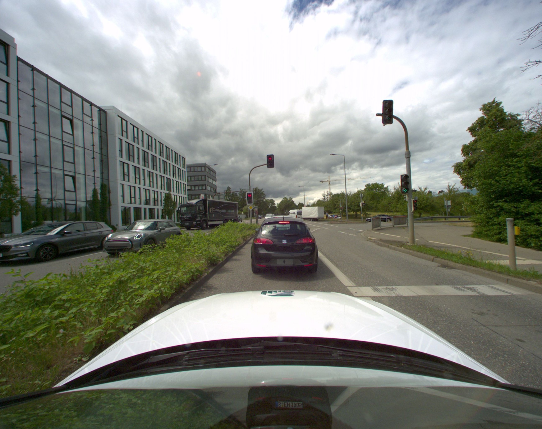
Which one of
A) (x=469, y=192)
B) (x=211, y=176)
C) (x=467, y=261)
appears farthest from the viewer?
(x=211, y=176)

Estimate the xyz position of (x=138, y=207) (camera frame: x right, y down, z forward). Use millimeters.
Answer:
(-23675, -1049, 35300)

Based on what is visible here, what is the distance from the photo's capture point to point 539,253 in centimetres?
719

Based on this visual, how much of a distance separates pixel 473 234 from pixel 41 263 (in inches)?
794

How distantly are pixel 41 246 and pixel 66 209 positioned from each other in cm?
2382

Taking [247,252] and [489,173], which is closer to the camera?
[247,252]

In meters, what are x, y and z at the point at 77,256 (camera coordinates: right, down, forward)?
(-8.06, 1.74, 8.27)

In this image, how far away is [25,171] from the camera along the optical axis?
20253mm

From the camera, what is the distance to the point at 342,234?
1449 centimetres

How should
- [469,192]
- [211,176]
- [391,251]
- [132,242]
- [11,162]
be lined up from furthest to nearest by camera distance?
[211,176]
[11,162]
[469,192]
[132,242]
[391,251]

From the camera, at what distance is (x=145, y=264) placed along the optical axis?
438 cm

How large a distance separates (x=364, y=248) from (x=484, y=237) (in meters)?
7.73

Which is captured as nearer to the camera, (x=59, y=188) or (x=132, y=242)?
(x=132, y=242)

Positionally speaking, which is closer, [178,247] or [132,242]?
[178,247]

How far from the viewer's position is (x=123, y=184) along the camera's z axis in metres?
32.0

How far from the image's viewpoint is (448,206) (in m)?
40.8

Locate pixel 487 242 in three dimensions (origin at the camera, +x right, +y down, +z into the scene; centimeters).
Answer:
(1016, 137, 967)

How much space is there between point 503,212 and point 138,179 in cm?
4410

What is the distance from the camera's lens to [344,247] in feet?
29.5

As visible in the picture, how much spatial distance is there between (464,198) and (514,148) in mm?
3701

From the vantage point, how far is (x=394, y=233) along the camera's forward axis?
1418 cm

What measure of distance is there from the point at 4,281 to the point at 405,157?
1375cm

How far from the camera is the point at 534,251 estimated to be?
25.0 feet
